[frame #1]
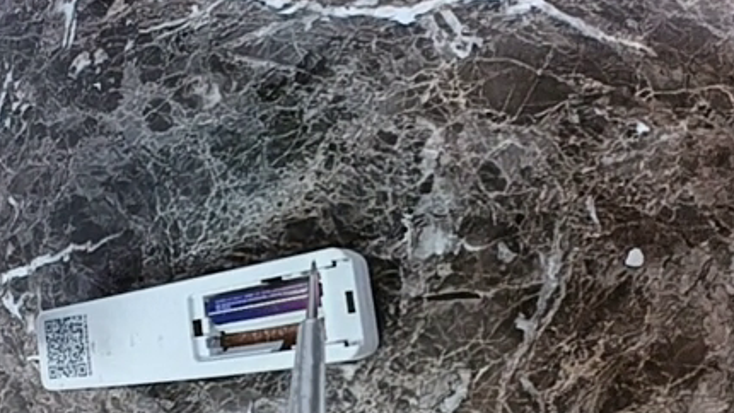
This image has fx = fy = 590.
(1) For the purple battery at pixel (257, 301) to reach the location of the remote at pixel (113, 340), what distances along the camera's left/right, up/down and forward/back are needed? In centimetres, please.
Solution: left by 5.8cm, then down by 1.9cm, then forward by 2.5cm
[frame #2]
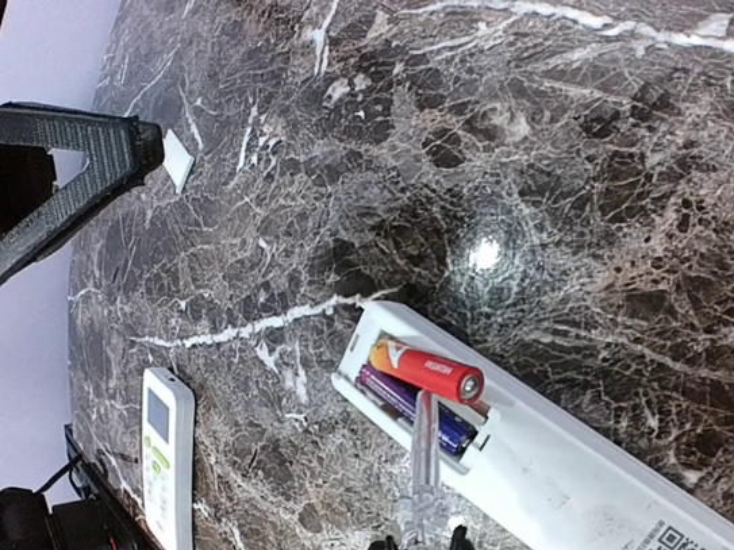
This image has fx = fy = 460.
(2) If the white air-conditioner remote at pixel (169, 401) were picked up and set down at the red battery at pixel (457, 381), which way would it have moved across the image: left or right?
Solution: right
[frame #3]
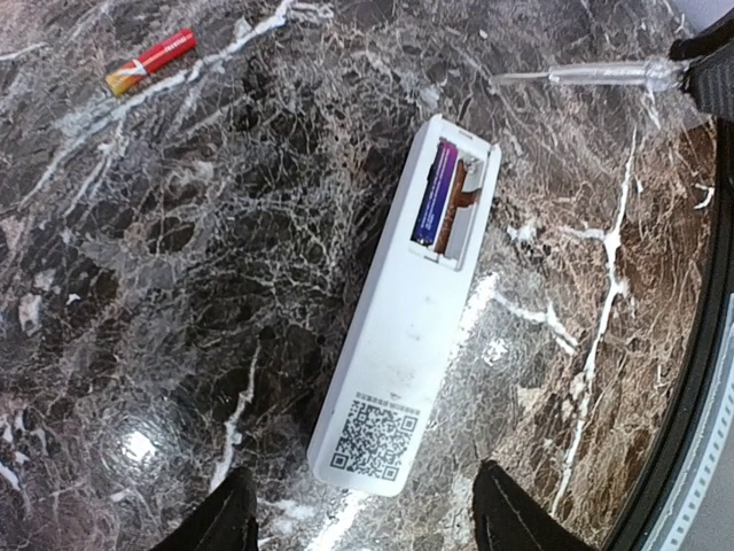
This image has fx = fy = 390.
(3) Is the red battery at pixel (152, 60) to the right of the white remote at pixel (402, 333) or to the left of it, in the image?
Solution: left
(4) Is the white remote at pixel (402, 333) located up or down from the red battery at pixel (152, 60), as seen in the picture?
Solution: down
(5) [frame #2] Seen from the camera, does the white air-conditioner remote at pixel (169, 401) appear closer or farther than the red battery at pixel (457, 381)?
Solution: farther
